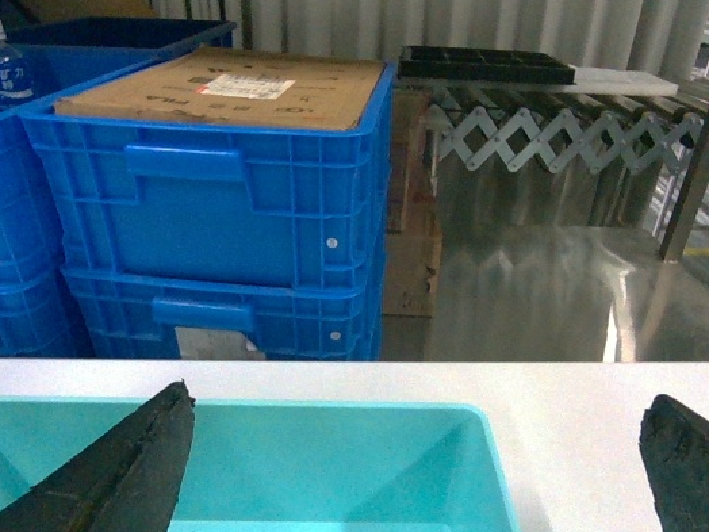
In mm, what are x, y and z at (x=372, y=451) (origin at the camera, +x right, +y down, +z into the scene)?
(11, 115, 332)

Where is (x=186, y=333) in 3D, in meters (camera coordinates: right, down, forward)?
(-0.181, 0.074, 0.588)

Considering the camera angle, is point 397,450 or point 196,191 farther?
point 196,191

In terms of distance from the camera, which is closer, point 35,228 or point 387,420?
point 387,420

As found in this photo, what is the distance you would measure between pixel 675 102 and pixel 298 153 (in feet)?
4.62

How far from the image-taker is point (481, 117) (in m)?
1.36

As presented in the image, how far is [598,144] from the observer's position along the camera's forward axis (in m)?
1.45

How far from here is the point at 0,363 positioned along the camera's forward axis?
0.51 metres

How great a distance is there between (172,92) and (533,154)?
1045 mm

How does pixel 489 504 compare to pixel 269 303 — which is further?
pixel 269 303

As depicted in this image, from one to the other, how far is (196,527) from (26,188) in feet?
1.18

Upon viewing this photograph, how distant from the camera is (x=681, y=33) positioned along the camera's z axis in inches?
73.17

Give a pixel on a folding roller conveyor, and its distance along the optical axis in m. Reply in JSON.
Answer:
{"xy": [577, 141], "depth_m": 1.393}

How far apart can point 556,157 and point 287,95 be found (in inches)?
38.66

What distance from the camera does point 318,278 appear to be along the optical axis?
0.54 metres

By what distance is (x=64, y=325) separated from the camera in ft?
1.95

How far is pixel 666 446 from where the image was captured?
0.09 m

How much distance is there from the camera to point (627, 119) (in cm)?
138.5
